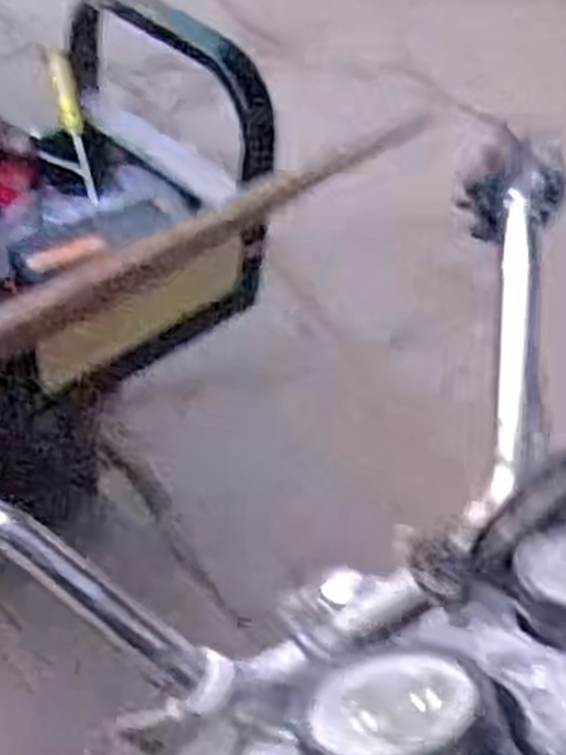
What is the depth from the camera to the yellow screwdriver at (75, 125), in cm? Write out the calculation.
Edges: (55, 48), (90, 200)
Physical size across the line of sight ≈ 19.3 cm
Size in pixels = √((90 - 55)² + (200 - 48)²) = 156 px
Focal length ≈ 1010 px
Depth = focal length × physical size / size in pixels = 1010 × 19.3 / 156 = 125.0 cm
